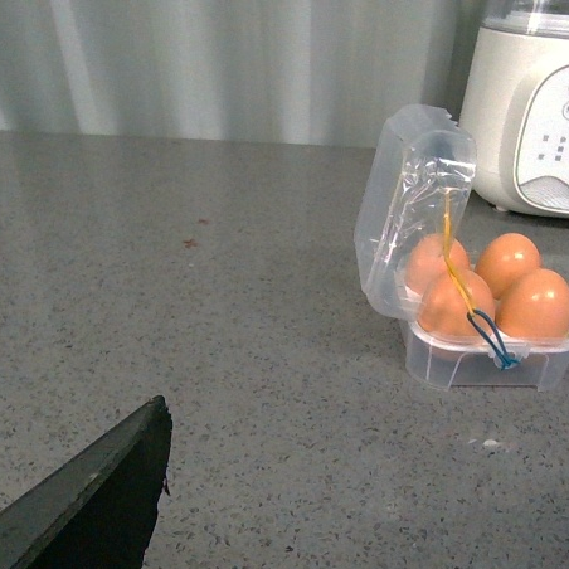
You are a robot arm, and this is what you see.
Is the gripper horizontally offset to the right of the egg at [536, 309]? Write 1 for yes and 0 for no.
0
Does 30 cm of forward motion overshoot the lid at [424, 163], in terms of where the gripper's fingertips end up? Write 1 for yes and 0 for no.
1
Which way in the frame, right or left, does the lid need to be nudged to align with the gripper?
Left
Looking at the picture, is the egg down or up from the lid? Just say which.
Down
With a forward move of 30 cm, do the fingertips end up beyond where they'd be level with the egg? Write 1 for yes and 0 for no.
1
